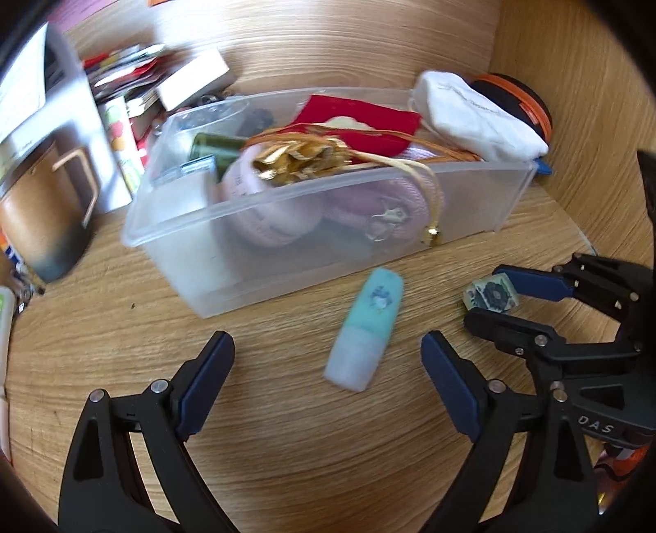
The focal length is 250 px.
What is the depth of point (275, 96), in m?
0.18
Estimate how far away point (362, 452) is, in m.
0.09
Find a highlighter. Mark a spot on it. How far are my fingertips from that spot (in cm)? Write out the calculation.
Where the fingertips would meet: pixel (327, 330), depth ~ 13.1 cm
Highlighter: pixel (367, 328), depth ~ 11.9 cm
Forward = object depth - fingertip depth = 11.9 - 13.1 = -1.2 cm
Right of the fingertips ~ 1.9 cm
Down from the fingertips ~ -0.4 cm
Distance = sqrt(forward**2 + right**2 + down**2) = sqrt((-1.2)**2 + 1.9**2 + (-0.4)**2) = 2.3 cm
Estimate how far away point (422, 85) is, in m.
0.13
